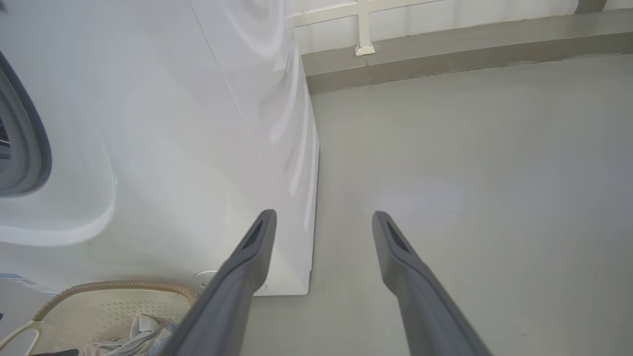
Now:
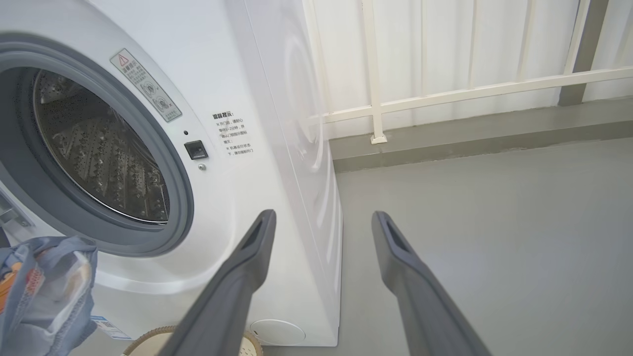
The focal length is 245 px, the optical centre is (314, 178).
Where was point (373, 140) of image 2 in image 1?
[358, 51]
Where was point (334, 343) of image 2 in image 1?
[304, 291]
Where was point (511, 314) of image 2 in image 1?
[518, 249]
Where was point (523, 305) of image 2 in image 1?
[532, 240]
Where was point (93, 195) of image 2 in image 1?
out of view
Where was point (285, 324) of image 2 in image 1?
hidden
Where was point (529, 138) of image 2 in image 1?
[542, 50]
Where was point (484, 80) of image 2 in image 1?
out of view
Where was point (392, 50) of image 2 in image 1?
out of view
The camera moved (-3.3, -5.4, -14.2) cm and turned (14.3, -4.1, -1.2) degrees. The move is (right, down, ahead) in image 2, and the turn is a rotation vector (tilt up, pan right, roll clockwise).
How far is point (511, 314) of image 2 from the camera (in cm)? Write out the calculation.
Match in image 1: (518, 249)
Lens distortion: too large to triangulate
Depth by eye: about 46.3 cm
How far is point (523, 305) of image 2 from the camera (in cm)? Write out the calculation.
Match in image 1: (532, 240)
Lens distortion: too large to triangulate
Depth by eye: about 47.0 cm
